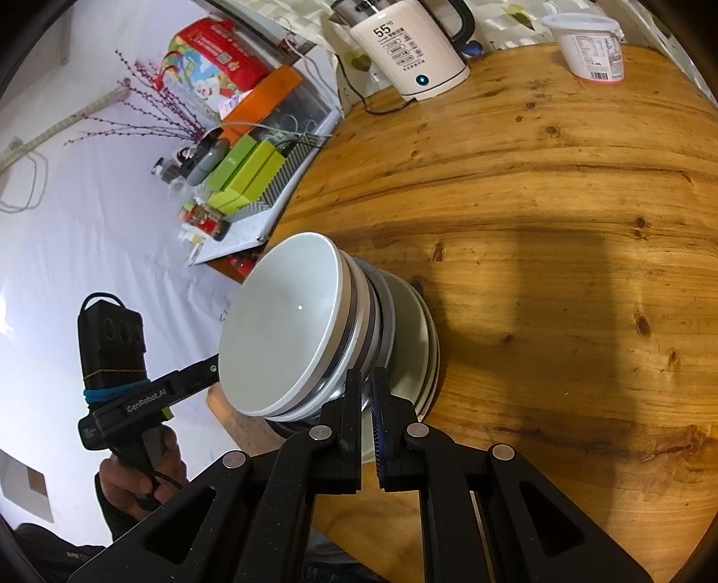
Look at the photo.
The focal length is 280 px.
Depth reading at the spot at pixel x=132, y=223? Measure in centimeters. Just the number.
80.7
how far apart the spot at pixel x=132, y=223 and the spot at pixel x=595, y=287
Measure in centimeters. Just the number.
130.9
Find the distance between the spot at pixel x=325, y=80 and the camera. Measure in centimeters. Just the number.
58.7
